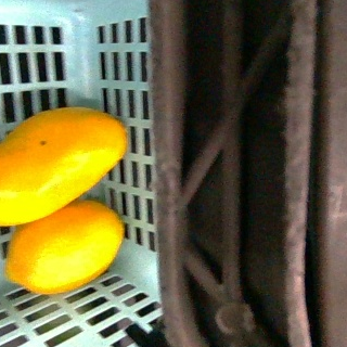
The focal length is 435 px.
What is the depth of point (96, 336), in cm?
26.6
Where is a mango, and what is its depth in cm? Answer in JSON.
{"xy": [39, 167], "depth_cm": 26.3}
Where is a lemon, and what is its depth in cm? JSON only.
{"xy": [67, 244], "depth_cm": 28.9}
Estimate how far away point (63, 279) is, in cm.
29.1
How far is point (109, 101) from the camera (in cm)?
32.0
